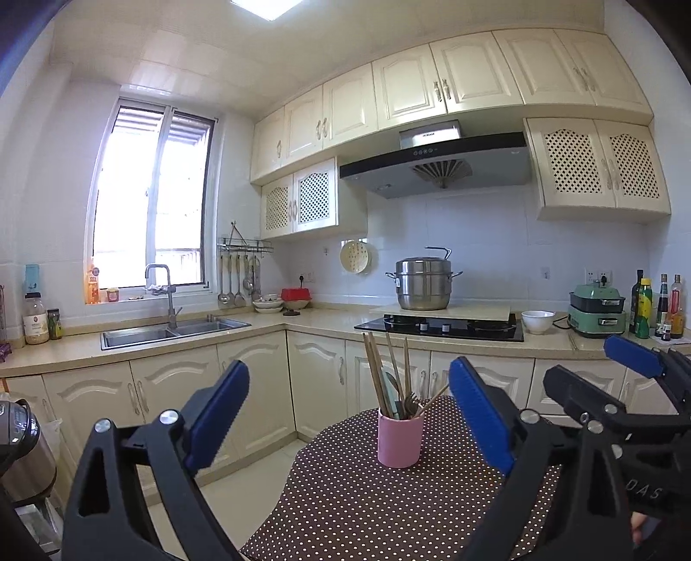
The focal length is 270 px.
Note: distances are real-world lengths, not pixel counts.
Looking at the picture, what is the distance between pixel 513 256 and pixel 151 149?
238.9 centimetres

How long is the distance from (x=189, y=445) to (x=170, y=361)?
109.4 cm

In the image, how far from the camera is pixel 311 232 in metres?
1.775

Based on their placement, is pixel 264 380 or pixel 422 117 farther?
pixel 264 380

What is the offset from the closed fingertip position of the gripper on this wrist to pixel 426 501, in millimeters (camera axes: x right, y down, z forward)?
(120, 292, 167)

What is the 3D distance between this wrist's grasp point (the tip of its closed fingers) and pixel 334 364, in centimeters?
120.9

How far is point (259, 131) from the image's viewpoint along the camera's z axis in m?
1.752

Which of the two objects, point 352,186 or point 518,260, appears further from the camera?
point 352,186

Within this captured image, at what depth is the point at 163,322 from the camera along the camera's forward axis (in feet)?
4.321

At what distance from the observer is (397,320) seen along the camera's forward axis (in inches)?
51.85

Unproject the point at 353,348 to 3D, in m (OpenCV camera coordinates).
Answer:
(0.023, 0.276, 1.211)

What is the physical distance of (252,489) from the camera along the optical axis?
0.996m

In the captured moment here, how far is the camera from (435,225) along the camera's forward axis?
5.075 ft

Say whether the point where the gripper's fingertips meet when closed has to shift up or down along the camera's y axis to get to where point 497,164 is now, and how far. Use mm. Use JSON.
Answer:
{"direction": "up", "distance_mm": 605}

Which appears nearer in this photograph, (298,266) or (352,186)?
(352,186)

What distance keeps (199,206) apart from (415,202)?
1495 mm

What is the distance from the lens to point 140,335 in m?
1.015

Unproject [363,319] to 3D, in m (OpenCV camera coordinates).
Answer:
(0.084, 0.177, 1.500)

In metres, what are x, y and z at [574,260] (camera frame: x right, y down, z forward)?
(1.242, -0.153, 1.070)

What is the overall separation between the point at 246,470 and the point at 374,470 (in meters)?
1.185

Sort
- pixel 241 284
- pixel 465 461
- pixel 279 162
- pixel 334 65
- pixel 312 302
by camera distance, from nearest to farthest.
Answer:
1. pixel 465 461
2. pixel 334 65
3. pixel 279 162
4. pixel 241 284
5. pixel 312 302

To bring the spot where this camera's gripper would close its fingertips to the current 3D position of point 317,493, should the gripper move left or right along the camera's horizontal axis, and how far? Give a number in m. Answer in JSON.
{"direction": "left", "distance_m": 0.050}

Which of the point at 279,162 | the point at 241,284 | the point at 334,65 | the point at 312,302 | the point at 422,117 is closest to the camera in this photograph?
the point at 422,117

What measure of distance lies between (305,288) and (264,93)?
5.130 ft

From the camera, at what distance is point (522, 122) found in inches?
35.17

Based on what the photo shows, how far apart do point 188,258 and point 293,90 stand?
4.592ft

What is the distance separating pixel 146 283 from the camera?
1301 millimetres
